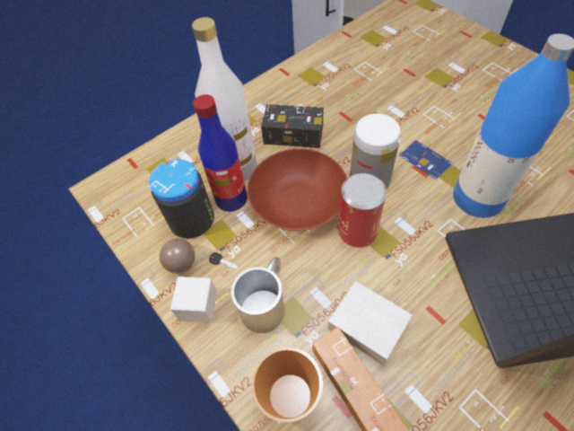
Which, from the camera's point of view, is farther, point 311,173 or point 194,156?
point 194,156

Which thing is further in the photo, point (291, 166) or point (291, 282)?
point (291, 166)

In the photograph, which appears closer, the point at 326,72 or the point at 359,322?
the point at 359,322

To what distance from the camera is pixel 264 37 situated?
2.40 m

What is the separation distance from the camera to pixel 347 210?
2.123ft

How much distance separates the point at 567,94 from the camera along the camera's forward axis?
1.786 feet

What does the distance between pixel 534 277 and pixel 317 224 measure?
0.34 meters

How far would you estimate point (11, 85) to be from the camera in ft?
7.54

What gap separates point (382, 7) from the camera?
109.4 centimetres

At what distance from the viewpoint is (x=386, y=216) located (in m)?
0.75

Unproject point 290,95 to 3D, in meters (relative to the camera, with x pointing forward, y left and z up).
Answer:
(0.936, -0.007, 0.259)

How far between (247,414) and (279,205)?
13.59 inches

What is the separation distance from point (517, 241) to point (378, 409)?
0.36m

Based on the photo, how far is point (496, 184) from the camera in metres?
0.67

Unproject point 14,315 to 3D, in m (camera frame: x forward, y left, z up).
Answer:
(1.578, 0.991, -0.364)

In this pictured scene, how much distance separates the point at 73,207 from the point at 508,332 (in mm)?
1731

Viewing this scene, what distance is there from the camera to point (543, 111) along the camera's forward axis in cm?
54.4
